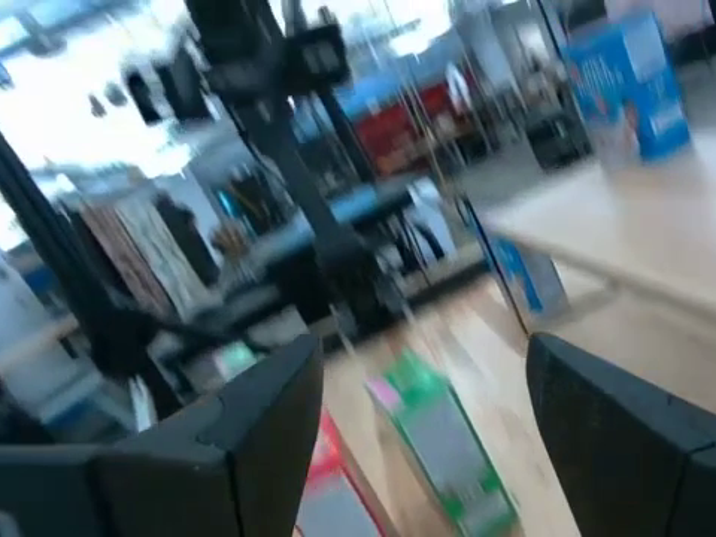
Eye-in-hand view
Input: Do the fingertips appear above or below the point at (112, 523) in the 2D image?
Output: above
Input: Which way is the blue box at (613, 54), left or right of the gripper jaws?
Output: right
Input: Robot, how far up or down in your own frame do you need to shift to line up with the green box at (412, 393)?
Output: 126 mm down
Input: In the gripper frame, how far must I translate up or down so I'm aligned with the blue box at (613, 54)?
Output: 87 mm up
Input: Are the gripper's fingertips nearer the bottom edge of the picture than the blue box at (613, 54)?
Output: yes
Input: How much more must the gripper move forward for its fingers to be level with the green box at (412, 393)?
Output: 168 mm
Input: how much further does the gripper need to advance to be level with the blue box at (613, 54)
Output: 350 mm
